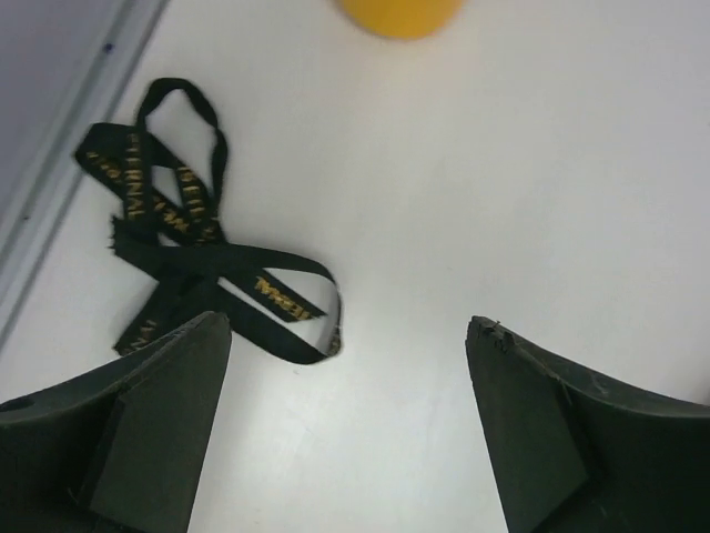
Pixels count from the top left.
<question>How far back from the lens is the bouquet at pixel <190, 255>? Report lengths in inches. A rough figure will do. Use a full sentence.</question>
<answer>Seen from the camera, the bouquet at pixel <190, 255> lies at a depth of 13 in.</answer>
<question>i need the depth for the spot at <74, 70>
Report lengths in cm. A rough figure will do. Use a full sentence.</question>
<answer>The spot at <74, 70> lies at roughly 34 cm from the camera.</answer>
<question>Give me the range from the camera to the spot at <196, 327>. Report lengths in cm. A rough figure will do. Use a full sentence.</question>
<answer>The z-distance from the camera to the spot at <196, 327> is 12 cm.</answer>
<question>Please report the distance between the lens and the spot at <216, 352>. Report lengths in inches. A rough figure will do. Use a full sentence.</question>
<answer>Looking through the camera, the spot at <216, 352> is about 5 in away.</answer>
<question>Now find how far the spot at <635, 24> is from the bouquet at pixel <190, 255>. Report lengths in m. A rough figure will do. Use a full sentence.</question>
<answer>The straight-line distance between the bouquet at pixel <190, 255> and the spot at <635, 24> is 0.48 m.</answer>
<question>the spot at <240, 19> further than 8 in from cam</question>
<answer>Yes</answer>
